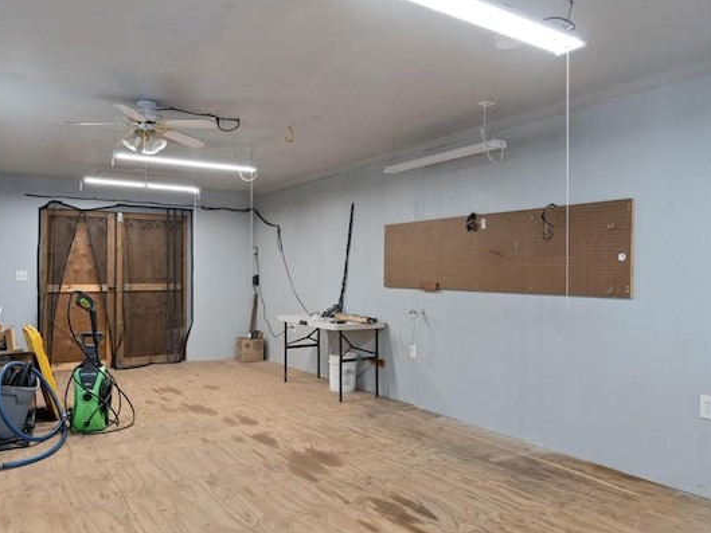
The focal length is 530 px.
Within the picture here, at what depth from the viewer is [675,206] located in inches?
131

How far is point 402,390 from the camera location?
5290 mm

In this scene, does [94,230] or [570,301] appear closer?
[570,301]

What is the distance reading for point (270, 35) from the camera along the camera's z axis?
8.68 ft

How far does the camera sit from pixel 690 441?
3229 mm

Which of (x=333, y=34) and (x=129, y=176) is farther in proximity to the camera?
(x=129, y=176)

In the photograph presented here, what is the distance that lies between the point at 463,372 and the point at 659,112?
2455 mm

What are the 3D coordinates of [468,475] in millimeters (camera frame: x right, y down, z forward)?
(719, 1342, 3403)

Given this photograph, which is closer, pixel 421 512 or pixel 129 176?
pixel 421 512

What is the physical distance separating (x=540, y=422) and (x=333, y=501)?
72.2 inches

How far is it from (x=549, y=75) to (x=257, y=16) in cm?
182

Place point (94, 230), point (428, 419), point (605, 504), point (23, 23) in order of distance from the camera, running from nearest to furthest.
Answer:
1. point (23, 23)
2. point (605, 504)
3. point (428, 419)
4. point (94, 230)

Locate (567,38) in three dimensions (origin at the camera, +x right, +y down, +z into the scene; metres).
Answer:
(0.85, -0.92, 2.18)

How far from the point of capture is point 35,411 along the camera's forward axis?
432 cm

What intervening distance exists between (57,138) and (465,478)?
4.38 metres

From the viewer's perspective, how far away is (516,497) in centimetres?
310

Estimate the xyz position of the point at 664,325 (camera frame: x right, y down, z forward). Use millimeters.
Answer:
(1908, 367, 3369)

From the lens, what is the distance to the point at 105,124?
408 cm

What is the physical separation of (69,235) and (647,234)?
21.4 feet

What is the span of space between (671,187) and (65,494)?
4.09 meters

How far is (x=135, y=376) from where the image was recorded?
253 inches

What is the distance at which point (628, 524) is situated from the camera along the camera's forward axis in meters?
2.82

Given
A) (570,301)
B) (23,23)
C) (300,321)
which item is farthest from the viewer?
(300,321)
